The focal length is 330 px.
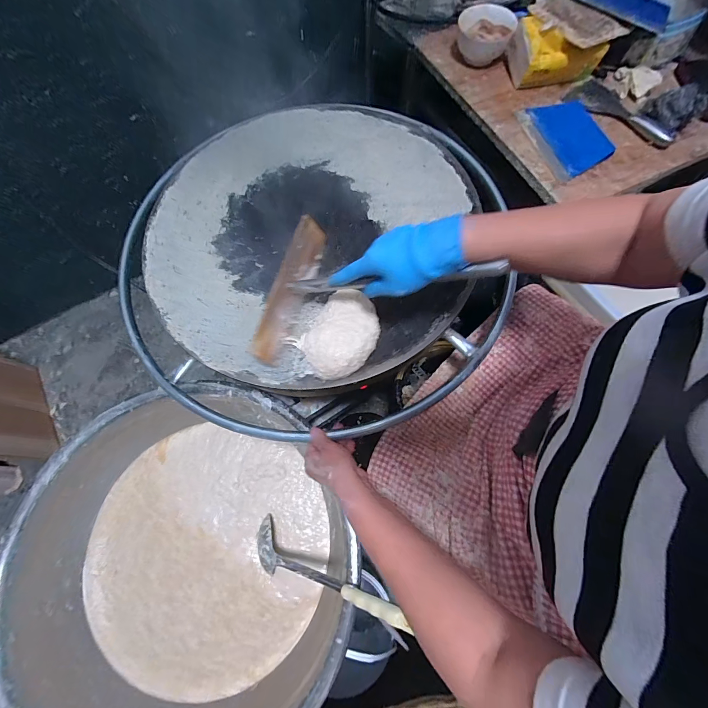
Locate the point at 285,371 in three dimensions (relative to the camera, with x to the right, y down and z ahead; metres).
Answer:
(-0.102, 0.025, 0.485)

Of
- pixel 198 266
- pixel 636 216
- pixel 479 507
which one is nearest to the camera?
pixel 636 216

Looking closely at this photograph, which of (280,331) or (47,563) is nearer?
(280,331)

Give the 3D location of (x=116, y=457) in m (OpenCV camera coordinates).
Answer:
(-0.496, 0.216, 0.685)

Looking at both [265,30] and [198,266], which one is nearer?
[198,266]

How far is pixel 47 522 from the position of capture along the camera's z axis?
1.980ft

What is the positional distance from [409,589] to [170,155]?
1.17 metres

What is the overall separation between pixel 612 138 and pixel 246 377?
2.643ft

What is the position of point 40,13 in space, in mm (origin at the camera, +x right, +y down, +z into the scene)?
(-603, -655, 632)

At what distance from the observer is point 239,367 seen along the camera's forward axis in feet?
1.61

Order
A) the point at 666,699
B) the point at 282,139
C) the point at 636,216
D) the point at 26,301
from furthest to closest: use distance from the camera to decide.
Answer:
the point at 26,301 > the point at 282,139 > the point at 636,216 > the point at 666,699

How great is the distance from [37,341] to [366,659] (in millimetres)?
1376

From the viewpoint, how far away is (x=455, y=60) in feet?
2.38

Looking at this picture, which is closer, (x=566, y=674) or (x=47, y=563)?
(x=566, y=674)

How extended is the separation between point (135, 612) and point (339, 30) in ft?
4.89

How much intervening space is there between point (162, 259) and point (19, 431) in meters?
0.81

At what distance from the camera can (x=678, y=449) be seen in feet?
0.63

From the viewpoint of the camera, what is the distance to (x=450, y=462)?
50.6cm

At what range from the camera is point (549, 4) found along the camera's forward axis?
0.62 meters

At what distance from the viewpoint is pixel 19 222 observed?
92.0 cm

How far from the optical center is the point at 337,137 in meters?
0.63

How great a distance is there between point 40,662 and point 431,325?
83.1 centimetres

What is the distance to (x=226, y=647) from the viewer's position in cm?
60.3
